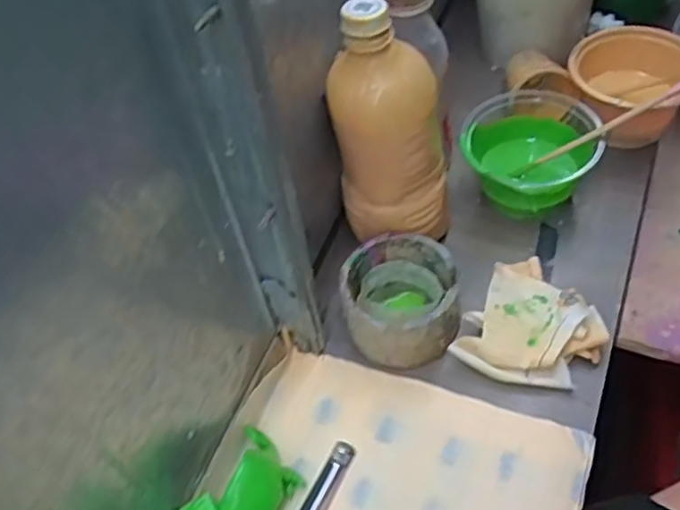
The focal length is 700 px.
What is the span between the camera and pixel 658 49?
0.639 m

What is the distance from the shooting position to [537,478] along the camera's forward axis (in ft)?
1.534

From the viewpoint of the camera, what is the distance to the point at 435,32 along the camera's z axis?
1.818 ft

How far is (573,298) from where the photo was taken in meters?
0.524

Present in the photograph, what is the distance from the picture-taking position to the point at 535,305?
52.9 centimetres

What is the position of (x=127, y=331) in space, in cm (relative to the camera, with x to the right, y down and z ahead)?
(-10.4, 3.7, 34.6)

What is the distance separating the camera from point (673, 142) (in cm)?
70.7

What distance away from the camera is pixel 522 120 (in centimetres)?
61.2

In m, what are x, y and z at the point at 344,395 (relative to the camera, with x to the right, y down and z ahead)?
(0.004, 0.106, 0.525)

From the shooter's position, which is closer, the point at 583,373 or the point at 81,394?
the point at 81,394

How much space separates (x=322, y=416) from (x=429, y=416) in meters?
0.079

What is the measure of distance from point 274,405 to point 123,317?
0.212 metres

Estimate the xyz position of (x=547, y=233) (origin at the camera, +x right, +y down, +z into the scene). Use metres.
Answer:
(0.178, -0.019, 0.591)

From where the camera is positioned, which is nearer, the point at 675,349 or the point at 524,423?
the point at 524,423

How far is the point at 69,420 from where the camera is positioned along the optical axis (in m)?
0.324

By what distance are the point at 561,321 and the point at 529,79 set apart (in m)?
0.250

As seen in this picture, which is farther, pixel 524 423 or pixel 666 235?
pixel 666 235

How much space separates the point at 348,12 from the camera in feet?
1.459

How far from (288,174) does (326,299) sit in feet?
0.594

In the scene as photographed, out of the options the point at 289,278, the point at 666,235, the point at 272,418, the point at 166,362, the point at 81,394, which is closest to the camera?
the point at 81,394

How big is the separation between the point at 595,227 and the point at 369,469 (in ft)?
0.962

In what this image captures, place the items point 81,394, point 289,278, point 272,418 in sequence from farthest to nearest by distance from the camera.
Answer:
1. point 272,418
2. point 289,278
3. point 81,394

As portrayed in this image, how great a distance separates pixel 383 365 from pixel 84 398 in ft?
0.824
